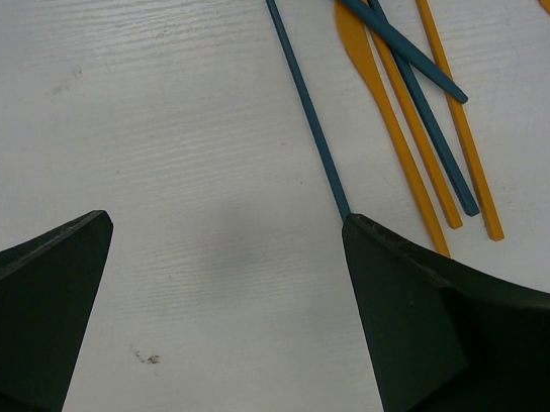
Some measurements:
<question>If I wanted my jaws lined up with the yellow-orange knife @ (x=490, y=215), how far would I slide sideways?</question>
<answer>Right by 0.159 m.</answer>
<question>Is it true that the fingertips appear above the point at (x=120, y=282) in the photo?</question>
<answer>Yes.</answer>
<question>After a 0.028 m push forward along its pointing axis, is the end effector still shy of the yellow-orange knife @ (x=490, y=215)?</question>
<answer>Yes.</answer>
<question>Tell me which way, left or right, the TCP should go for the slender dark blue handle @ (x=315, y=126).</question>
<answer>Right.</answer>
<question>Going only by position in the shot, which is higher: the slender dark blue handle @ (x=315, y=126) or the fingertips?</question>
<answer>The slender dark blue handle @ (x=315, y=126).</answer>
